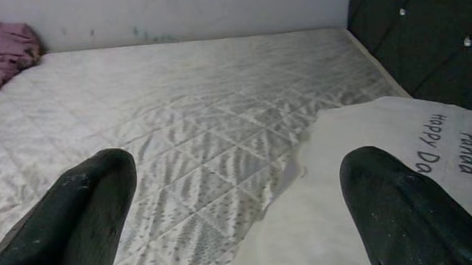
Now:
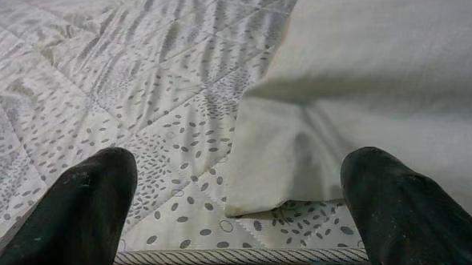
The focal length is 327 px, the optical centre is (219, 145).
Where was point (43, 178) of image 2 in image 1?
out of view
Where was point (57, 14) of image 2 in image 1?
[17, 165]
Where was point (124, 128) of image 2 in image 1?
out of view
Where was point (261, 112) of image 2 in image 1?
out of view
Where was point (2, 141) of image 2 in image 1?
out of view
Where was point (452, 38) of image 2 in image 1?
out of view
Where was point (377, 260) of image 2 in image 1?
on the gripper
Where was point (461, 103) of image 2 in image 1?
out of view
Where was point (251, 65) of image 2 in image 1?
out of view
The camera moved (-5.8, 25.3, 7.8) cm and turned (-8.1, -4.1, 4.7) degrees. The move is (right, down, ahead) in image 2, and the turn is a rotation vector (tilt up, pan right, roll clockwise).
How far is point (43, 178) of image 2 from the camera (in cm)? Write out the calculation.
In image 1: out of view, so can't triangulate
Depth by eye ≈ 32.4 cm
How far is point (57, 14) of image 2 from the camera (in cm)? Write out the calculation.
In image 1: (17, 165)
Lens distortion: small
Without the rotation = (17, 165) rotated by (8.1, 4.1, -4.7) degrees = (49, 134)
Shift in y = 134 - 14 = 120 px
Pixels from centre = 134 - 145 = -11 px
Depth = (focal length · move down - pixels from centre · move ahead) / shift = (327 · 25.3 - (-11) · 7.8) / 120 = (8273.1 - (-85.8)) / 120 = 8358.9 / 120 = 69.7 cm
